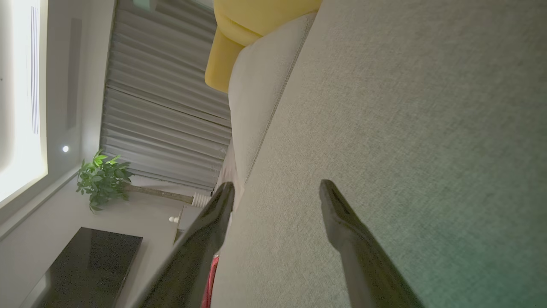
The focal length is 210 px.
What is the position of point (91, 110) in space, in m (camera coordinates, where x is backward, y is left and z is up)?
(-3.209, 2.851, 0.958)

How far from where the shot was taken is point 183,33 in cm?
306.7

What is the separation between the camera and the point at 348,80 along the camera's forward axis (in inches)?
7.73

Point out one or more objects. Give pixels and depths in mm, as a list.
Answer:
- potted plant (103, 179): 2888 mm

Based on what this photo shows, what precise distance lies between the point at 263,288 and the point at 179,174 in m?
4.19

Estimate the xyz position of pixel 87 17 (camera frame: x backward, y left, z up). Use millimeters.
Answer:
(-2651, 2480, 2046)

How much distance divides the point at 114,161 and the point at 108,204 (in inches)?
25.70

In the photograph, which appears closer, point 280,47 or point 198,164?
point 280,47

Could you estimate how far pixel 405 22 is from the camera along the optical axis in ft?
0.50

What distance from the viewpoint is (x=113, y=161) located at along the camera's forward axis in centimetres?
313.6

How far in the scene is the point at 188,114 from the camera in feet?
11.76

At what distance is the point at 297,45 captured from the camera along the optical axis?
533 mm

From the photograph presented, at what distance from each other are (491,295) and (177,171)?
14.290 ft

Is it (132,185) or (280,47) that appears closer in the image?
(280,47)

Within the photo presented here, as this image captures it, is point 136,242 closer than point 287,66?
No

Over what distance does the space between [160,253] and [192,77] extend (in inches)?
104.30

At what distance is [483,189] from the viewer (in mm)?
94

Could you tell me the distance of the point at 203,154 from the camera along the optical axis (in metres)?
3.94
